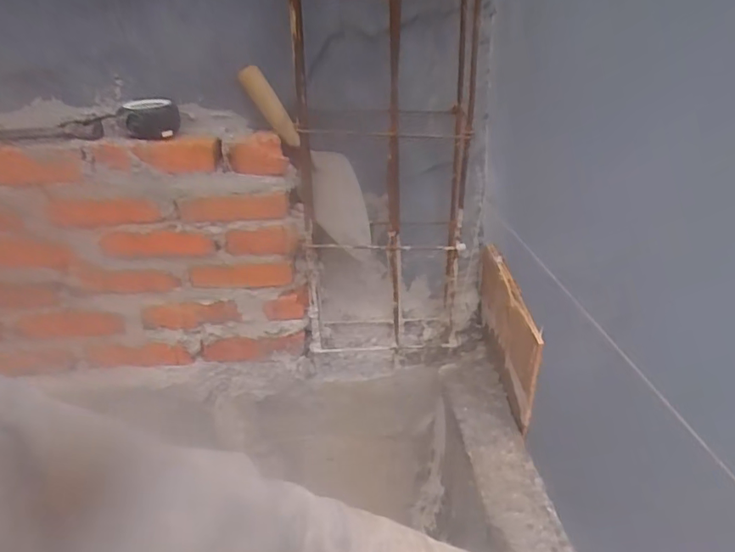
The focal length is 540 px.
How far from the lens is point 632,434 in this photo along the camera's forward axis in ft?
3.62

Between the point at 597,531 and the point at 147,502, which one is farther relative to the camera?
the point at 597,531

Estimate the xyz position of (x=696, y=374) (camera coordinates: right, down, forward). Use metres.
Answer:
(0.789, 0.235, 1.303)

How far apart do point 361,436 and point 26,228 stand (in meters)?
0.58

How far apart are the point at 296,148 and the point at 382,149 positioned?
0.363 feet

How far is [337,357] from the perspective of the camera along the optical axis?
34.35 inches

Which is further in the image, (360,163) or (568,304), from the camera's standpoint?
(568,304)

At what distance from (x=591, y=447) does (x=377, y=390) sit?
559 millimetres

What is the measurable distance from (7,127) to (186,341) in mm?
353

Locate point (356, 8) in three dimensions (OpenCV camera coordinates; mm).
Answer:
(-12, -281, 573)

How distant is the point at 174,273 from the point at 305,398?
278 mm

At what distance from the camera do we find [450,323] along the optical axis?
88.3 cm

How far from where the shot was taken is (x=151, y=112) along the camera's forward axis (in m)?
0.65

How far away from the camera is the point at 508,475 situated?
2.164 feet

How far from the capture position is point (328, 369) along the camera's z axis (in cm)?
87.1

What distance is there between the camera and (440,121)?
738mm

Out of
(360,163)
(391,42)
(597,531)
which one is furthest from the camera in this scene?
(597,531)

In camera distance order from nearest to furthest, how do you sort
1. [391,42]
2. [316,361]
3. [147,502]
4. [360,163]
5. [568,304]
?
1. [147,502]
2. [391,42]
3. [360,163]
4. [316,361]
5. [568,304]

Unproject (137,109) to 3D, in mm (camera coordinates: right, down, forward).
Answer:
(-276, -200, 653)

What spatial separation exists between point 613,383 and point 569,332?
15.7 centimetres

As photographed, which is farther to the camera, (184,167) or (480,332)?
(480,332)

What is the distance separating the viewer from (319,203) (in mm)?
812

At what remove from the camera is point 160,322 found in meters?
0.78
